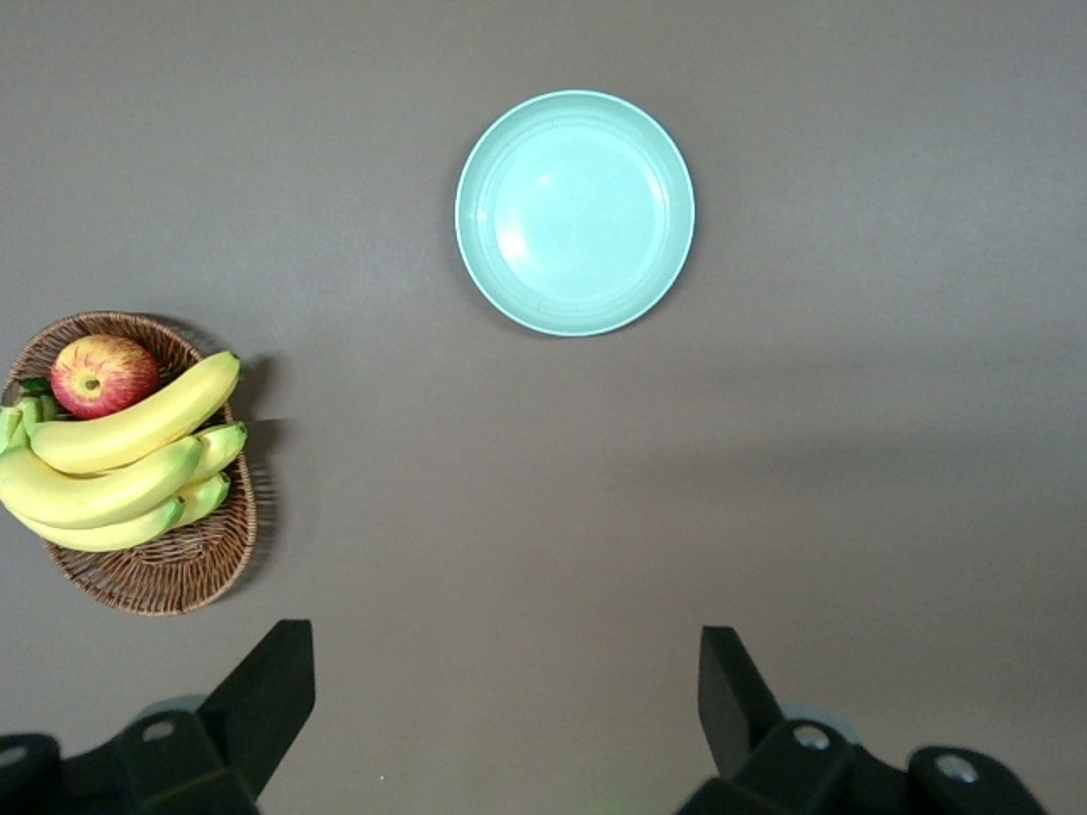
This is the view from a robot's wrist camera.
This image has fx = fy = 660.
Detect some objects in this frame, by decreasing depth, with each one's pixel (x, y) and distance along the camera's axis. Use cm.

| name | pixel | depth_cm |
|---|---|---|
| brown wicker basket | [185, 569] | 61.8 |
| turquoise plate | [574, 209] | 56.6 |
| yellow banana | [202, 498] | 56.1 |
| yellow banana | [223, 444] | 54.7 |
| yellow banana | [116, 537] | 53.3 |
| red apple | [95, 376] | 52.8 |
| yellow banana | [124, 437] | 51.8 |
| yellow banana | [29, 488] | 51.3 |

